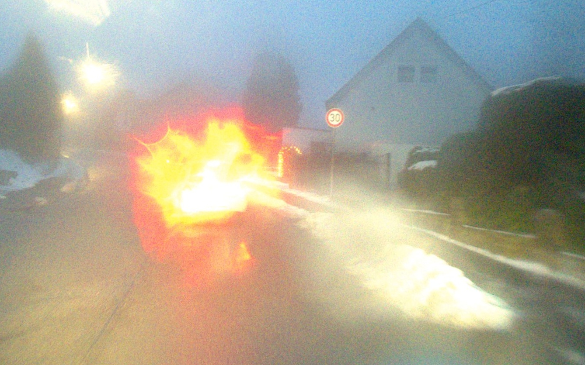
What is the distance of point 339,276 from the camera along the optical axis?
9.17 metres

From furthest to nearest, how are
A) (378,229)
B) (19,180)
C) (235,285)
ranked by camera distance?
1. (19,180)
2. (378,229)
3. (235,285)

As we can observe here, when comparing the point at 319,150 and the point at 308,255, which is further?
the point at 319,150

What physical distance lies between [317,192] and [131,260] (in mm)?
16043

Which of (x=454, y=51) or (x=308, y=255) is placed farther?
(x=454, y=51)

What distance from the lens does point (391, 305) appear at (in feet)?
24.9

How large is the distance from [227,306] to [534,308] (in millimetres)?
3015

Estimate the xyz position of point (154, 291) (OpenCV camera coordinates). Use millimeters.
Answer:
(-1575, 1191, 8028)

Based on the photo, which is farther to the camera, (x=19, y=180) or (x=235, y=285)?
(x=19, y=180)

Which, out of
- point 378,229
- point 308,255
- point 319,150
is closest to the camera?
point 308,255

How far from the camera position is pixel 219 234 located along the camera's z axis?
14.1 m

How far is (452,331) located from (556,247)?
10.6 feet

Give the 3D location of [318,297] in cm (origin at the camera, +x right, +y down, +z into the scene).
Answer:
(28, 120, 782)

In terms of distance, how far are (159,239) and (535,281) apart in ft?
23.9

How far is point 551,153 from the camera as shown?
9789 mm

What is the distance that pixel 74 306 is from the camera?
23.6 ft

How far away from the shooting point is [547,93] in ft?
32.3

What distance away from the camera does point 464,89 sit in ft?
128

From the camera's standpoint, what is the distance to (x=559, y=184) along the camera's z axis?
9532mm

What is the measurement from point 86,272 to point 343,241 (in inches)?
198

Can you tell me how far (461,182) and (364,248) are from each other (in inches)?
109

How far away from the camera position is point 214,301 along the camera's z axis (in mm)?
7615

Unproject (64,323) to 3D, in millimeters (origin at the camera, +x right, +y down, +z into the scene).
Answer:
(-2137, 1260, 6560)
